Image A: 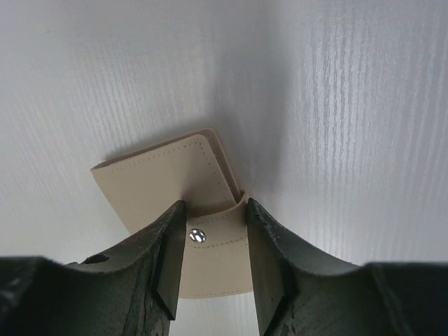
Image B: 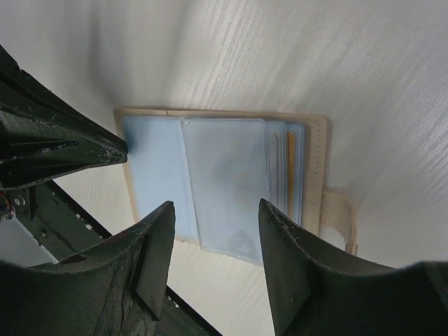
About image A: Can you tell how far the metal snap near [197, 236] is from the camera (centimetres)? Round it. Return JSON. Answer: {"estimate_cm": 16}
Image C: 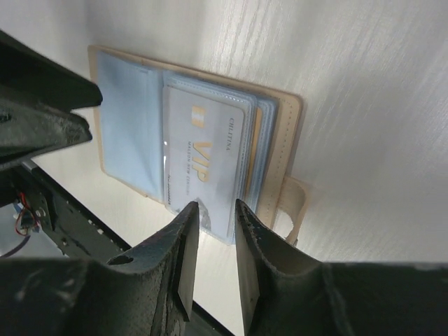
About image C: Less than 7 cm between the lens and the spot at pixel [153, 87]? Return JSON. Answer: {"estimate": false}
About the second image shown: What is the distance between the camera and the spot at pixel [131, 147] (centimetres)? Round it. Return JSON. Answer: {"estimate_cm": 22}
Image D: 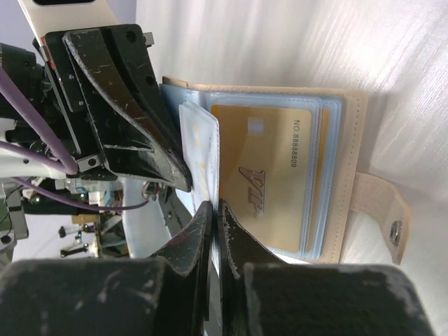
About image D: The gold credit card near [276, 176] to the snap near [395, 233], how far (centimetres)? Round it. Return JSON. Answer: {"estimate_cm": 6}
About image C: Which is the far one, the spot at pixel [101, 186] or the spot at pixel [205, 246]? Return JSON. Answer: {"estimate": "spot at pixel [101, 186]"}
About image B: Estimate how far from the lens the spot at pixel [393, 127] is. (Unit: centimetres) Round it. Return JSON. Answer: {"estimate_cm": 12}
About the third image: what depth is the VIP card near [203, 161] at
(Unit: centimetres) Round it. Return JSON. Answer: {"estimate_cm": 16}
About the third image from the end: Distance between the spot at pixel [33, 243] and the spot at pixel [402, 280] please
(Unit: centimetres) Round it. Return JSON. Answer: {"estimate_cm": 48}
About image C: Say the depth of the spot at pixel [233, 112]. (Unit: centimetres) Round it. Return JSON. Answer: {"estimate_cm": 14}
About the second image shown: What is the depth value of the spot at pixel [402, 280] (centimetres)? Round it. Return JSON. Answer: {"estimate_cm": 4}
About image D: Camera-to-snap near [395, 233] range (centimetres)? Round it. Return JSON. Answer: {"estimate_cm": 13}
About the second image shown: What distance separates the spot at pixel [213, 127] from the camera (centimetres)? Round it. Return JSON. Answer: {"estimate_cm": 17}
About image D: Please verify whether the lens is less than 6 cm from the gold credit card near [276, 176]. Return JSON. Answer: {"estimate": false}
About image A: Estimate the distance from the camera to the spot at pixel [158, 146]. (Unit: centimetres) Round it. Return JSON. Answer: {"estimate_cm": 15}
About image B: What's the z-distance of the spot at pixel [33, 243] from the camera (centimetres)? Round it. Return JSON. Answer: {"estimate_cm": 40}
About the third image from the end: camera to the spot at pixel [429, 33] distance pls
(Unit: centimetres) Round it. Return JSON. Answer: {"estimate_cm": 11}
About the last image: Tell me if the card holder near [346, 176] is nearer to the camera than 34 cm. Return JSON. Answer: {"estimate": true}
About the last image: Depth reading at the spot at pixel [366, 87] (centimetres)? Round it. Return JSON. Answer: {"estimate_cm": 14}
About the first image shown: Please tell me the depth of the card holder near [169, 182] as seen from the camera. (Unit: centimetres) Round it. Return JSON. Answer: {"estimate_cm": 15}
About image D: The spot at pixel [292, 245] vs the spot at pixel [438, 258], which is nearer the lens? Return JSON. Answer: {"estimate": "spot at pixel [438, 258]"}
